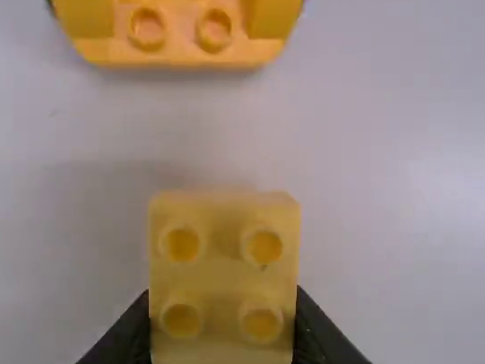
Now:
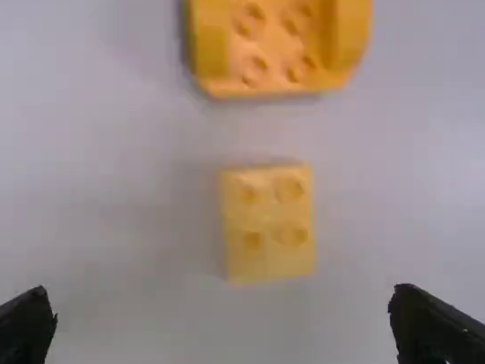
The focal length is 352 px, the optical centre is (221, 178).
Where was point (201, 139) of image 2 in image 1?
[92, 128]
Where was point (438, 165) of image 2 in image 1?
[399, 172]
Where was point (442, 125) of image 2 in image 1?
[404, 123]
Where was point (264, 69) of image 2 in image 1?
[163, 30]
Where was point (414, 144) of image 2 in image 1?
[370, 145]
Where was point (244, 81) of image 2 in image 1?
[133, 45]
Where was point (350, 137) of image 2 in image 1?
[290, 133]
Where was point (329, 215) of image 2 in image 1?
hidden
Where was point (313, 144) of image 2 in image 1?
[242, 141]
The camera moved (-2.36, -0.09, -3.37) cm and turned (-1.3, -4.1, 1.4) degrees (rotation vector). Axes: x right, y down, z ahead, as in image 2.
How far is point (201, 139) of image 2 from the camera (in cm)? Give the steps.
Match in image 1: (92, 128)
Lens distortion: small
Corrected for the turn = (92, 128) rotated by (1.3, 4.1, -1.4) degrees = (118, 124)
Parallax in x = 118 - 201 = -83 px
Pixels from centre = 118 - 221 = -103 px
Depth = (focal length * move right - pixels from centre * move ahead) / parallax = (352 * (-2.36) - (-103) * (-3.37)) / (-83) = (-830.72 - 347.11) / (-83) = -1177.83 / (-83) = 14.2 cm
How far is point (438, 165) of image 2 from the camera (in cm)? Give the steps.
Match in image 1: (399, 172)
Lens distortion: small
Corrected for the turn = (399, 172) rotated by (1.3, 4.1, -1.4) degrees = (432, 159)
Parallax in x = 432 - 438 = -6 px, too small to triangulate
Depth ~ 14.9 cm
